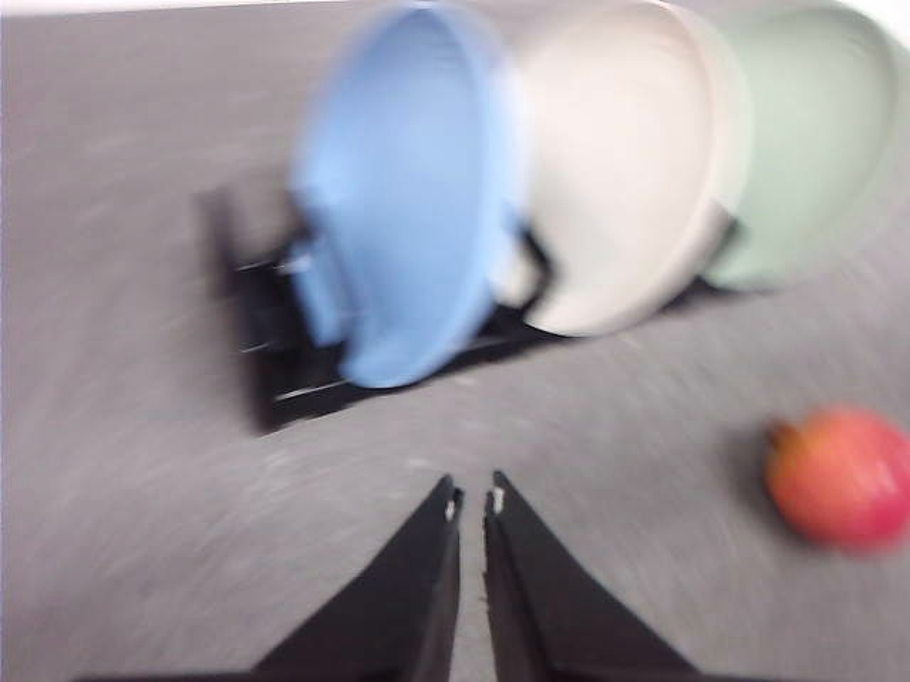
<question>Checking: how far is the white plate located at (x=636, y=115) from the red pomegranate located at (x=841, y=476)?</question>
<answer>0.237m</answer>
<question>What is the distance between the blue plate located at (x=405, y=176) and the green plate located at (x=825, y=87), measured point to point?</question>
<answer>0.300m</answer>
